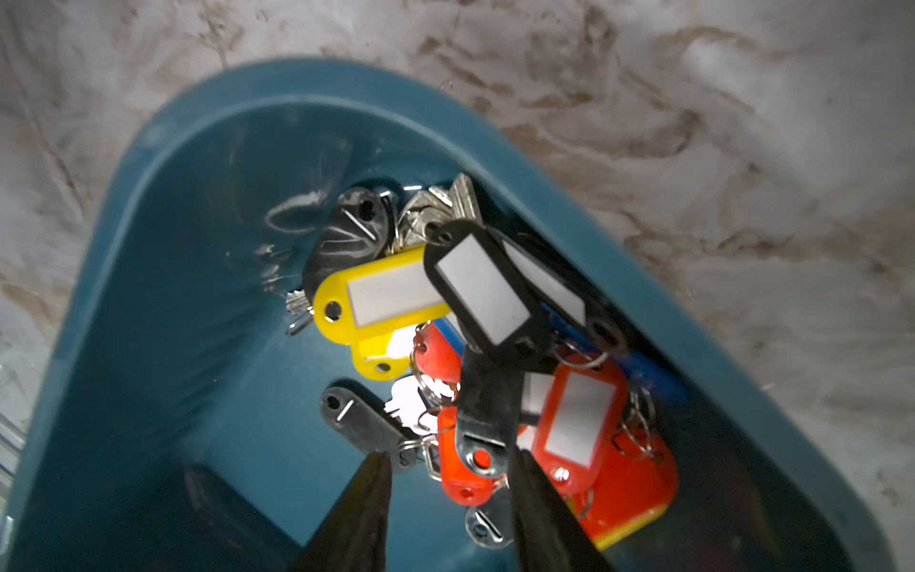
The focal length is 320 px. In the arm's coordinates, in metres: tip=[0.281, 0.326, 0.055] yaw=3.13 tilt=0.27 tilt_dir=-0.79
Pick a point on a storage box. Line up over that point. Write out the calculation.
Storage box: at (198, 124)
Going straight down, the gripper lands at: (463, 423)
Gap right in the picture ≈ -0.034 m
Gap up in the picture ≈ 0.083 m
Picture right, in the arm's axes = (cos(yaw), sin(yaw)) = (cos(3.13), sin(3.13)) = (-1.000, 0.012)
Picture up, in the arm's axes = (-sin(yaw), cos(yaw)) = (-0.012, -1.000)
Move = gap right · picture right + gap up · picture up = -0.034 · (-1.000, 0.012) + 0.083 · (-0.012, -1.000) = (0.033, -0.083) m
Target = tip + move = (0.281, 0.326) + (0.033, -0.083) = (0.314, 0.243) m
Distance to move = √(0.033² + (-0.083)²) = 0.089 m
Lined up to begin with (within 0.02 m)? 0.089 ≥ 0.02, so no
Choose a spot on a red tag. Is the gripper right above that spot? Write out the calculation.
Red tag: at (460, 471)
Going straight down, the gripper lands at: (463, 423)
Gap right in the picture ≈ -0.002 m
Gap up in the picture ≈ -0.027 m
Picture right, in the arm's axes = (cos(yaw), sin(yaw)) = (cos(3.13), sin(3.13)) = (-1.000, 0.012)
Picture up, in the arm's axes = (-sin(yaw), cos(yaw)) = (-0.012, -1.000)
Move = gap right · picture right + gap up · picture up = -0.002 · (-1.000, 0.012) + (-0.027) · (-0.012, -1.000) = (0.002, 0.027) m
Target = tip + move = (0.281, 0.326) + (0.002, 0.027) = (0.283, 0.353) m
Distance to move = √(0.002² + 0.027²) = 0.027 m
Lined up (within 0.02 m)? 0.027 ≥ 0.02, so no
